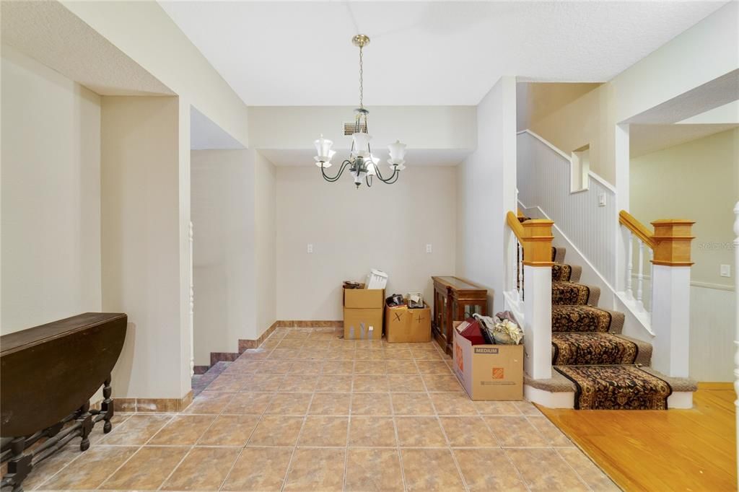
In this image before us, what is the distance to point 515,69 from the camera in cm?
270

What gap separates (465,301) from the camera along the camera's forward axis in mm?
3059

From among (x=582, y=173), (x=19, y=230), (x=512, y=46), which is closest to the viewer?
(x=19, y=230)

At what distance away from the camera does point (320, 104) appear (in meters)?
3.38

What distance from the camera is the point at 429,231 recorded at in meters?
4.29

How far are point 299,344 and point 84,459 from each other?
205cm

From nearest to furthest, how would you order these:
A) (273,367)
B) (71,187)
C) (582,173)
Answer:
(71,187) → (273,367) → (582,173)

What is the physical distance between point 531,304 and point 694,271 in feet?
9.05

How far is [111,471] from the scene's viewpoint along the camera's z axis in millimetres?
1590

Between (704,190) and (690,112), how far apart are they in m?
1.42

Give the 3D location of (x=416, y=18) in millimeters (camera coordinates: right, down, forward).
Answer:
(316, -1547, 2049)

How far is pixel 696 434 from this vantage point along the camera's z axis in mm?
1894

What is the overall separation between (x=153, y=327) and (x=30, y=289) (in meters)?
0.67

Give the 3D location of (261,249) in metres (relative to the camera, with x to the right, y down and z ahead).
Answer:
(-1.30, 0.04, 3.62)

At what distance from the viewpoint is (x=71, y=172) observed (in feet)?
6.41

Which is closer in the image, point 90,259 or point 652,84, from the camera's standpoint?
point 90,259

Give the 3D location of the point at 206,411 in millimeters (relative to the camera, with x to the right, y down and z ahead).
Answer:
(-1166, 1187, 2160)

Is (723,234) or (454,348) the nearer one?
(454,348)

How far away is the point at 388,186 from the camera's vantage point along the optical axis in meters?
4.26

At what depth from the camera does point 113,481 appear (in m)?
1.52

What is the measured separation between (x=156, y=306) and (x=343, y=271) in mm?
2404

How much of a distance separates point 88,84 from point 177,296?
1.50 m

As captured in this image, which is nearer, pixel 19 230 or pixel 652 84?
pixel 19 230
